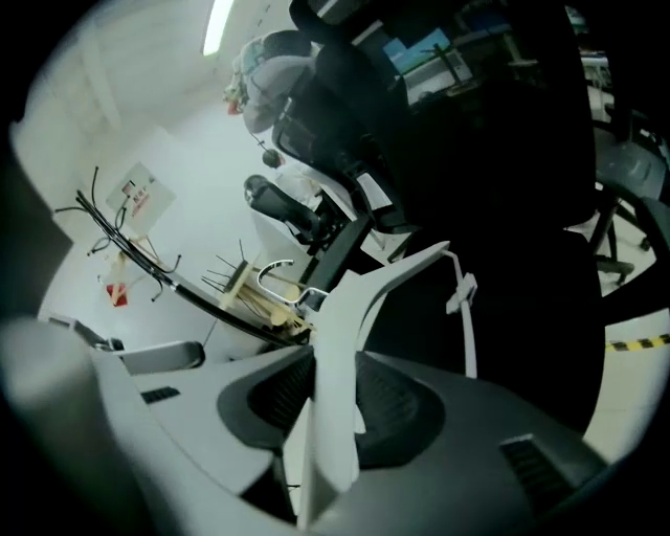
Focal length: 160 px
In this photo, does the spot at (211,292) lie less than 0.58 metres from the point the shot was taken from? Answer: no
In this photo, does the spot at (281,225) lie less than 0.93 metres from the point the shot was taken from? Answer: no
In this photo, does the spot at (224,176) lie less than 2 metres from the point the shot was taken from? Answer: yes
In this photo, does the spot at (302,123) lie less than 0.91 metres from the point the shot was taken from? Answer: yes
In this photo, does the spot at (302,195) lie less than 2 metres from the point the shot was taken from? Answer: yes
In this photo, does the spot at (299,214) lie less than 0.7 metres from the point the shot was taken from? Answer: no
